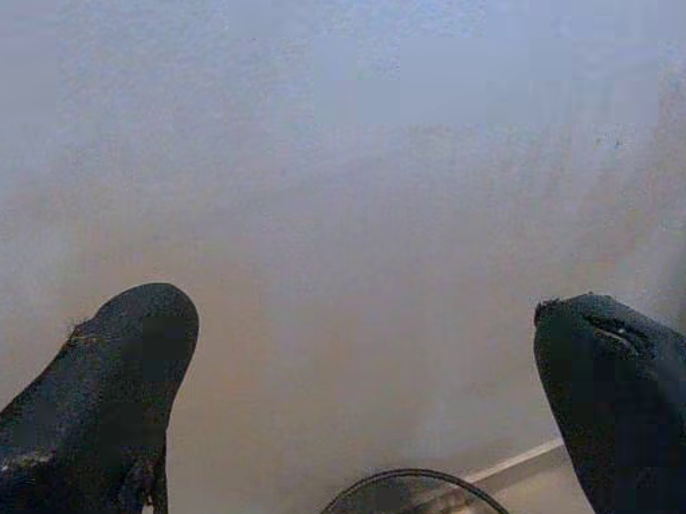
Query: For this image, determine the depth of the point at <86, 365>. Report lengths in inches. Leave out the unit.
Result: 2.7
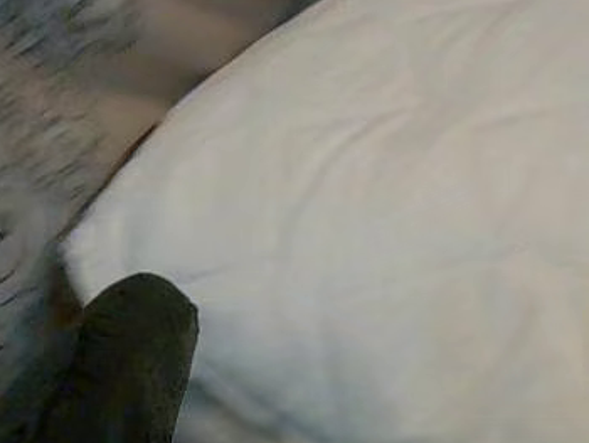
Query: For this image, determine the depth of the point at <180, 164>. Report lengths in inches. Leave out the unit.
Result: 16.4
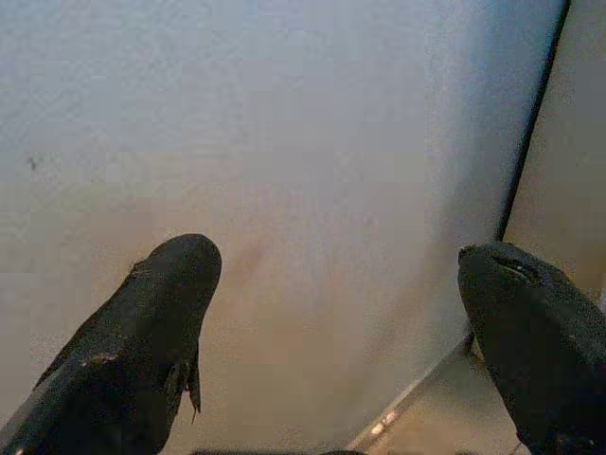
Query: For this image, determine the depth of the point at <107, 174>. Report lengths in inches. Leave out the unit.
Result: 6.8
